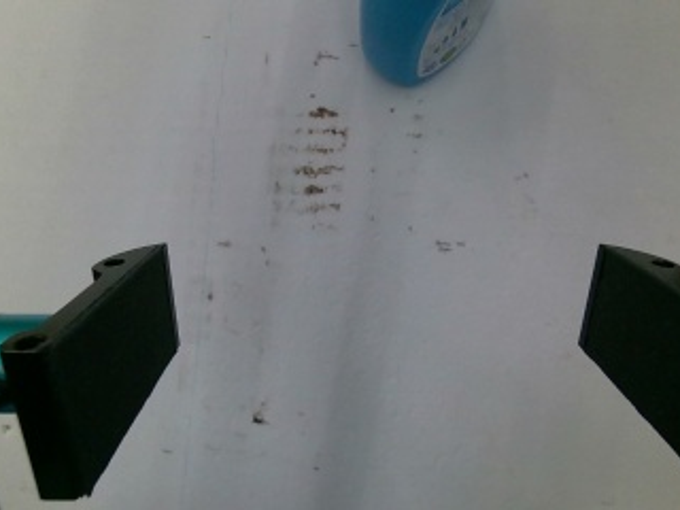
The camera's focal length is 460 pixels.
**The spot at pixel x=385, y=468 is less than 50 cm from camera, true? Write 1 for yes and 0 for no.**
1

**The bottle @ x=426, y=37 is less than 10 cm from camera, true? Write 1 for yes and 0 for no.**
0

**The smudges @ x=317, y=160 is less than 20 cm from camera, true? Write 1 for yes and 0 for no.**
0

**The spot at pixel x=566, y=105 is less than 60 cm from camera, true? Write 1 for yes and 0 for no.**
1

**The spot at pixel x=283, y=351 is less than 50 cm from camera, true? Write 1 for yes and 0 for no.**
1

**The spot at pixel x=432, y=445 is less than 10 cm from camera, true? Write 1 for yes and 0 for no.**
0

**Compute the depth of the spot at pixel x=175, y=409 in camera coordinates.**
roughly 26.9 cm

